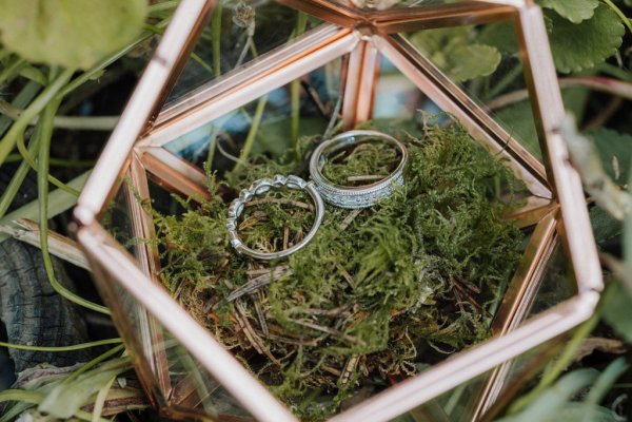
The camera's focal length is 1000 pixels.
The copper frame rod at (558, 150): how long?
5.7 cm
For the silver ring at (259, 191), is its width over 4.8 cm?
No
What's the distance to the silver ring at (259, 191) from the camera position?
22.3 cm
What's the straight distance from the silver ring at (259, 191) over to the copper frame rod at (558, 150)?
6.6 cm
